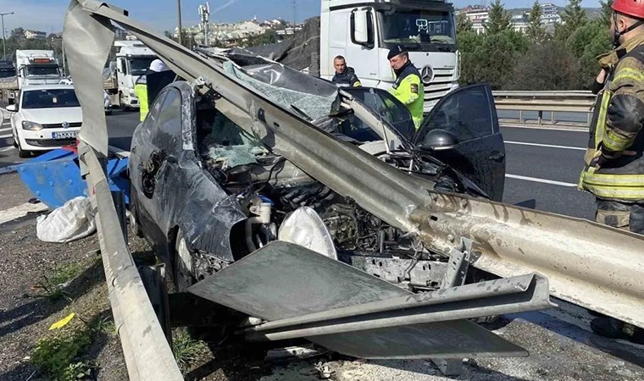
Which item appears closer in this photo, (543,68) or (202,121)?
(202,121)

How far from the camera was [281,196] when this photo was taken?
161 inches

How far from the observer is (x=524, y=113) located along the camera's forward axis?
736 inches

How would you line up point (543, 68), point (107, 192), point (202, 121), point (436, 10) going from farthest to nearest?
point (543, 68)
point (436, 10)
point (202, 121)
point (107, 192)

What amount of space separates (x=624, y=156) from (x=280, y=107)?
6.59 feet

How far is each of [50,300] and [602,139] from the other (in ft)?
13.7

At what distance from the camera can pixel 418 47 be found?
43.4 feet

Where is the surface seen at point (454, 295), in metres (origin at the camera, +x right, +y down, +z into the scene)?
(0.43, 0.34, 2.04)

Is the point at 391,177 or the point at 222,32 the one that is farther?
the point at 222,32

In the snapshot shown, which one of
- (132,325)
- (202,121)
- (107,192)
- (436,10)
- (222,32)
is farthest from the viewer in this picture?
(222,32)

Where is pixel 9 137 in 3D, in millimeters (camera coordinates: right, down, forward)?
(-8712, -1478, 17484)

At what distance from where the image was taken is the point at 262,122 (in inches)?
150

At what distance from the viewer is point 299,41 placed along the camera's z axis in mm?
15273

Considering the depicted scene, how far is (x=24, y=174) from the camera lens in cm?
693

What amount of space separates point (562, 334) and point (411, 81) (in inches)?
152

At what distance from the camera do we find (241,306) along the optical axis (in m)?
2.93

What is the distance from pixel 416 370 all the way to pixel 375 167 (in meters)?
1.25

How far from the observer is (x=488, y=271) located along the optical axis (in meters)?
2.58

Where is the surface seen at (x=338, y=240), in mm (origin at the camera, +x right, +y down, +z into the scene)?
(97, 290, 3660)

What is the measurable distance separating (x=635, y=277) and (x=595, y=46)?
94.3 ft

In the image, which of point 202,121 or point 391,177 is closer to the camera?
point 391,177

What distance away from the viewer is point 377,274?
328 cm

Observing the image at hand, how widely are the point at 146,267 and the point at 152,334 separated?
3.69 ft
